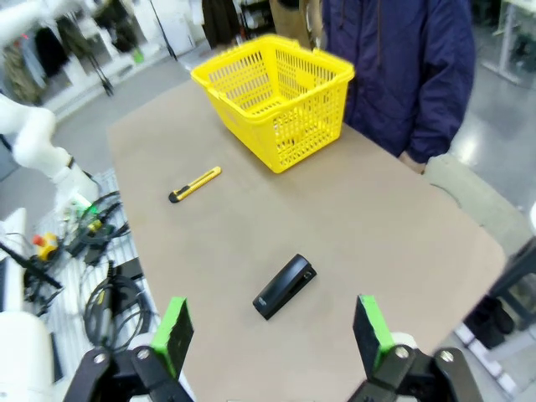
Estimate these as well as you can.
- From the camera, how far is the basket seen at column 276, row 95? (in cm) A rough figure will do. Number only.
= 86
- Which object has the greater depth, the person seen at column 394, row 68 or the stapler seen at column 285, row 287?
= person
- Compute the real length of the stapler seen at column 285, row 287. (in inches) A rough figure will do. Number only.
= 4
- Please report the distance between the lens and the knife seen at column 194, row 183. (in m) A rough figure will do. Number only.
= 0.71
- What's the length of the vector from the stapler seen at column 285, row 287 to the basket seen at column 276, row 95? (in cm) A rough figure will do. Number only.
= 60
